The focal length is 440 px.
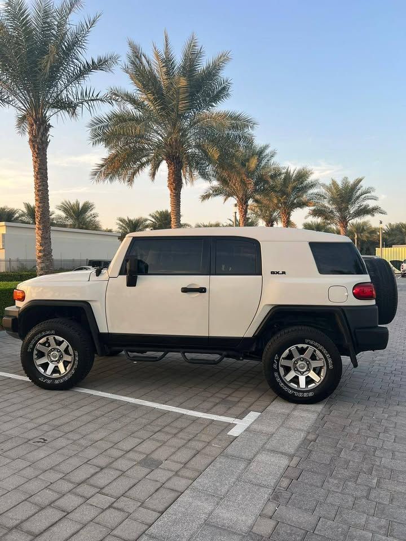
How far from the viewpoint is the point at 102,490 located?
3.15m

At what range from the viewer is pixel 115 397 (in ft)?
17.1

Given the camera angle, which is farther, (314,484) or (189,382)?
(189,382)

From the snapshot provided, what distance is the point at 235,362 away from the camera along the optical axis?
6.96 metres

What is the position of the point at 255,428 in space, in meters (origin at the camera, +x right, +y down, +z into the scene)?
(0.51, 1.53, 4.28)

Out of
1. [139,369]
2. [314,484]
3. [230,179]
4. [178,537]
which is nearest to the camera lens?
[178,537]

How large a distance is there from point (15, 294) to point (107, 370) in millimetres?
1702

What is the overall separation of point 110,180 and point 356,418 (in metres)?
16.7

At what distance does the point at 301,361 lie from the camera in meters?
4.89

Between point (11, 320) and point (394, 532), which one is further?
point (11, 320)

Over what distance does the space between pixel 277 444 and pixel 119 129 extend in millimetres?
15199

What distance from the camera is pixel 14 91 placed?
14430 mm

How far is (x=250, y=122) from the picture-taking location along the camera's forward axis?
18.9 metres

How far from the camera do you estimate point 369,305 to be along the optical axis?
4859 mm

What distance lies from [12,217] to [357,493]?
40230mm

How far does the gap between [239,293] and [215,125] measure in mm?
13097

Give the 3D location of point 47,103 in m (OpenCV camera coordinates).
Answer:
(-5.24, -5.60, 14.83)

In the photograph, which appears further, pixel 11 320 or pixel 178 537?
pixel 11 320

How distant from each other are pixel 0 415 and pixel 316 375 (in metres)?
3.40

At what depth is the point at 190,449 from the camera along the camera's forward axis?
3.82 m

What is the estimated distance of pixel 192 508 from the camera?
292 centimetres

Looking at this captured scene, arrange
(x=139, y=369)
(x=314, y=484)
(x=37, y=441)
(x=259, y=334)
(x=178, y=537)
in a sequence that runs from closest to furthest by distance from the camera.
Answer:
(x=178, y=537) → (x=314, y=484) → (x=37, y=441) → (x=259, y=334) → (x=139, y=369)

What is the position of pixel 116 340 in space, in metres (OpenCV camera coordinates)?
(-1.05, 0.85, 5.38)
